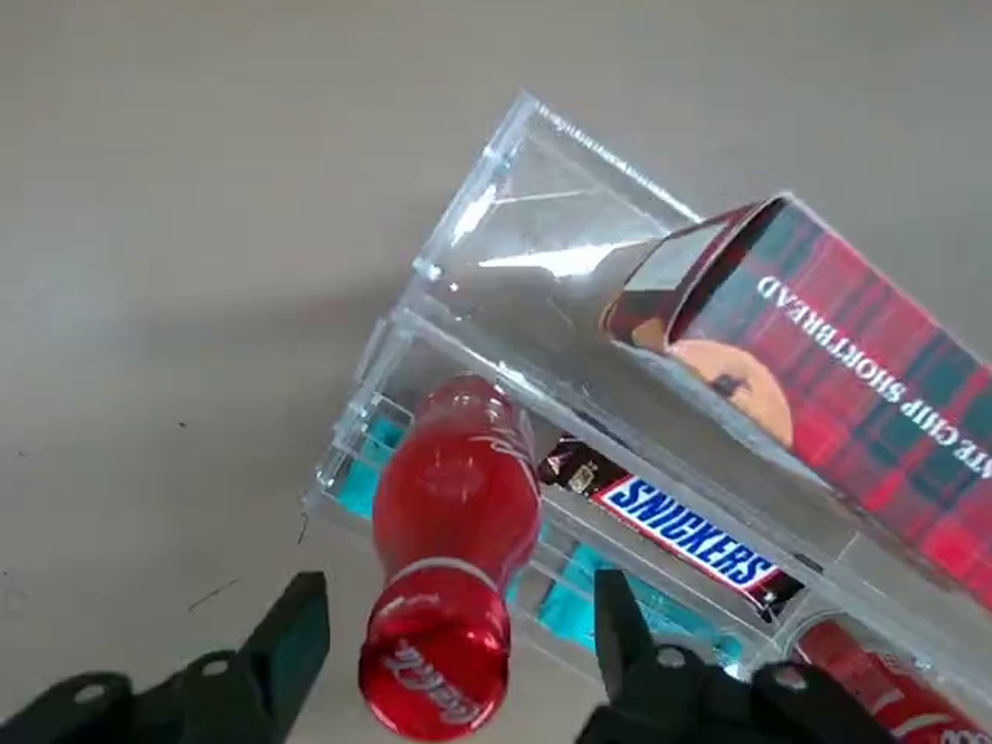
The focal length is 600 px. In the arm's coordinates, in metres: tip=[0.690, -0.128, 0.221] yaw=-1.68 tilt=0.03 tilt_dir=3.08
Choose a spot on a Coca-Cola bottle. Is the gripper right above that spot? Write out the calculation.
Coca-Cola bottle: pixel (447, 551)
Where the gripper would land: (465, 584)
Error right in the image ≈ -0.002 m
Error up in the image ≈ 0.020 m
Image right, in the arm's axes = (cos(yaw), sin(yaw)) = (cos(-1.68), sin(-1.68)) = (-0.109, -0.994)
Image up, in the arm's axes = (-sin(yaw), cos(yaw)) = (0.994, -0.109)
Move = error right × image right + error up × image up = -0.002 × (-0.109, -0.994) + 0.020 × (0.994, -0.109) = (0.020, 0.000) m
Goal = tip + move = (0.690, -0.128) + (0.020, 0.000) = (0.710, -0.128) m
Length of the move = √(0.020² + 0.000²) = 0.02000 m
Lined up (within 0.02 m)? 0.02000 ≥ 0.02, so no
